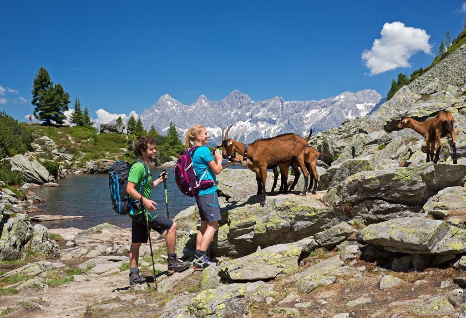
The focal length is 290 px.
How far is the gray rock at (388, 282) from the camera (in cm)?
501.2
